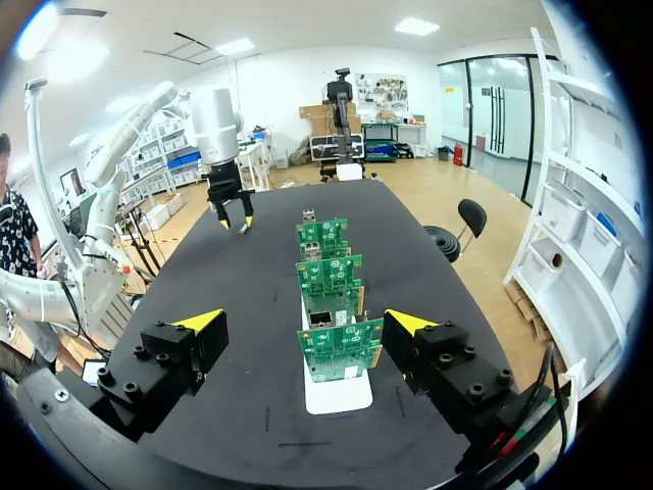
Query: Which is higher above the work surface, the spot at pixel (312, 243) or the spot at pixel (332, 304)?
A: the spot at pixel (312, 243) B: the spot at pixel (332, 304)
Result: A: the spot at pixel (312, 243)
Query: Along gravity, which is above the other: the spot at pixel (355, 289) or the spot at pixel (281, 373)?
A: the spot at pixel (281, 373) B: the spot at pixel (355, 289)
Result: B: the spot at pixel (355, 289)
